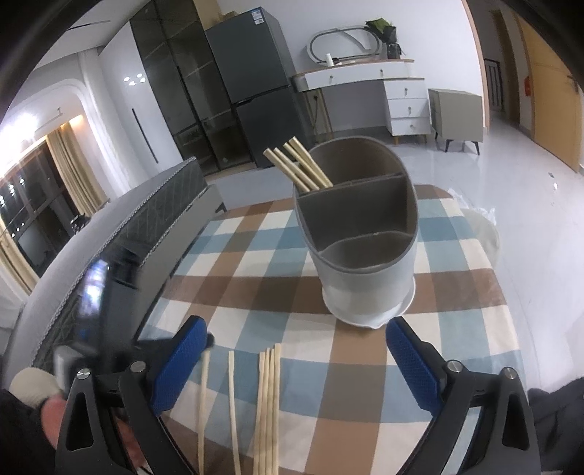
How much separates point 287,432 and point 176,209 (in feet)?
3.338

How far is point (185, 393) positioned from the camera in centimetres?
22.9

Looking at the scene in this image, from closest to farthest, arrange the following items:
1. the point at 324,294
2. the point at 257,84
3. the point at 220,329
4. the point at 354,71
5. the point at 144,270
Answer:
1. the point at 324,294
2. the point at 220,329
3. the point at 144,270
4. the point at 354,71
5. the point at 257,84

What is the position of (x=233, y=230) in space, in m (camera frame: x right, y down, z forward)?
(-0.145, -0.054, 0.494)

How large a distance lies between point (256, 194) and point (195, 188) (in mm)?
495

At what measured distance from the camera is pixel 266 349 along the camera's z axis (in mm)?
258

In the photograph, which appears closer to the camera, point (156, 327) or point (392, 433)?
point (392, 433)

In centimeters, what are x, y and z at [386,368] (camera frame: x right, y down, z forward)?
(9.2, 11.9, 20.0)

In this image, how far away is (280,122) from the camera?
1.535 meters

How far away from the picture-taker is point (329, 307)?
0.256 m

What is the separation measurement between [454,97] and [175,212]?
72.60 inches

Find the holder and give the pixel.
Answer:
(365,263)

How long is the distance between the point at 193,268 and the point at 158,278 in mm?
519

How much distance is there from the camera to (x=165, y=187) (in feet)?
2.825

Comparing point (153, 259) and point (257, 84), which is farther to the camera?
point (257, 84)

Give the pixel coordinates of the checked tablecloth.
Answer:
[365,384]

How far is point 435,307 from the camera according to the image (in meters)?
0.230

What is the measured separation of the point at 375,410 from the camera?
17.1 centimetres

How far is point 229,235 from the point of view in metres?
0.481
